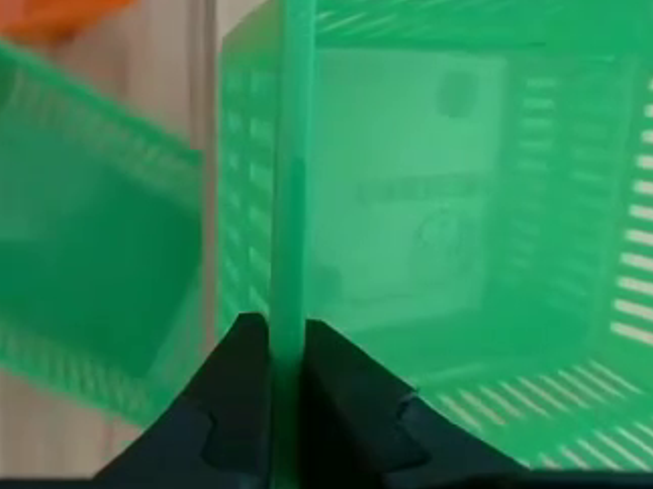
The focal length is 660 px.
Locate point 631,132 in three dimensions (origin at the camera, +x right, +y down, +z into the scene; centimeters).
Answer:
(8.6, -3.2, 20.2)

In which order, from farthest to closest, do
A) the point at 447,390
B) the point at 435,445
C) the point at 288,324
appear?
1. the point at 447,390
2. the point at 288,324
3. the point at 435,445

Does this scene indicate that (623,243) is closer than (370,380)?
No

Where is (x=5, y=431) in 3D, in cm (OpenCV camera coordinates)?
(-14.6, 8.6, 28.3)

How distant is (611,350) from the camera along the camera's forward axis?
0.694 ft

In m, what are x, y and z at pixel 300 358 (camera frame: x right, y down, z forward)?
(-0.004, 0.015, 0.091)

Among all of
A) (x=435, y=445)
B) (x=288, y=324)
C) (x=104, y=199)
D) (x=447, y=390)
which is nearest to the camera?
(x=435, y=445)

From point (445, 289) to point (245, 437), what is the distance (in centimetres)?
13.5

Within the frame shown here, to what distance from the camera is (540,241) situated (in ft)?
0.666

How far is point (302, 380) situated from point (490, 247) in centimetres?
12.0

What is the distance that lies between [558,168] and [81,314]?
21.4cm

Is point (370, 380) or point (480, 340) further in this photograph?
point (480, 340)

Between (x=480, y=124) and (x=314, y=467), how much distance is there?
13.0cm

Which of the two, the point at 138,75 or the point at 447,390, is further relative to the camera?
the point at 138,75

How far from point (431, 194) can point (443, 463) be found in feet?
0.426

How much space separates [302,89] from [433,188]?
0.106 m

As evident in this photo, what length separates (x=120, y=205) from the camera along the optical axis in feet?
1.015

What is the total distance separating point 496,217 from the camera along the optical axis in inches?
7.75

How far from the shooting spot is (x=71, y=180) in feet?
0.978

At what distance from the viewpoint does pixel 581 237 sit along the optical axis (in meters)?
0.207

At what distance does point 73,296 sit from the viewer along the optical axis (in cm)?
29.8

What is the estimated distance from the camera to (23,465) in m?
0.286

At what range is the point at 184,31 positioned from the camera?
32.9 centimetres
